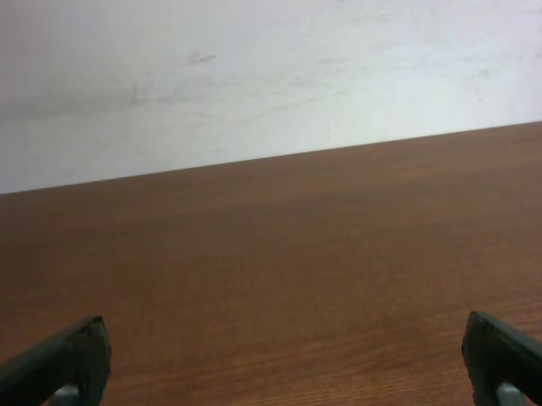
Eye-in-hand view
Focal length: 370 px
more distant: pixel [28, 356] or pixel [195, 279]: pixel [195, 279]
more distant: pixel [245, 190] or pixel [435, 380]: pixel [245, 190]
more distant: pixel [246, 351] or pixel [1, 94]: pixel [1, 94]
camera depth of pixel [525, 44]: 57.0 centimetres
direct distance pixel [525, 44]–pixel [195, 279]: 62.5 centimetres
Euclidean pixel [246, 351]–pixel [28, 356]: 24.4 centimetres
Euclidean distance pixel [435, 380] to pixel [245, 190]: 35.9 centimetres
